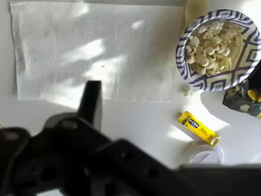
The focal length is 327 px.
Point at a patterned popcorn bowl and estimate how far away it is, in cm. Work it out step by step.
Location: (250, 50)
Edges: (175, 51), (260, 49)
Span in pixels = sqrt((260 - 175)**2 + (51 - 49)**2) = 85 px
True span ~ 15.1 cm
Distance = focal length * true span / span in pixels = 327 * 15.1 / 85 = 58.1 cm
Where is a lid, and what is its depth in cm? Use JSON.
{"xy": [205, 155], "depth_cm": 68.7}
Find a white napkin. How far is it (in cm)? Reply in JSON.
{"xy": [98, 50], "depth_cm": 56.9}
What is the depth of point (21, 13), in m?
0.530
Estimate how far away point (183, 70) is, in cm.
57.3
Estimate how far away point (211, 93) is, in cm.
62.8
